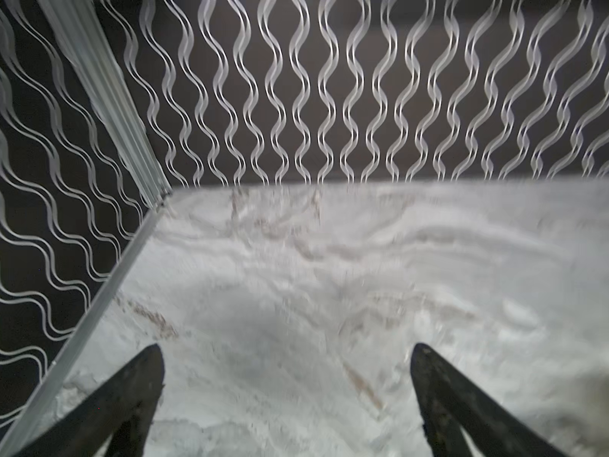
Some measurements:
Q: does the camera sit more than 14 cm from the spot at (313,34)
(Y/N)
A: Y
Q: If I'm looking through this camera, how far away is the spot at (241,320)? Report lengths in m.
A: roughly 0.284 m
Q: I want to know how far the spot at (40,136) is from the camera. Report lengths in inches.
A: roughly 11.4 in
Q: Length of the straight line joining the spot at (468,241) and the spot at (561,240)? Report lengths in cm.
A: roughly 11.4 cm
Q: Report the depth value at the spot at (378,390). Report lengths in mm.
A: roughly 236 mm
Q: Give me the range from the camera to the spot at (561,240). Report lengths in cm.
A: roughly 34.9 cm
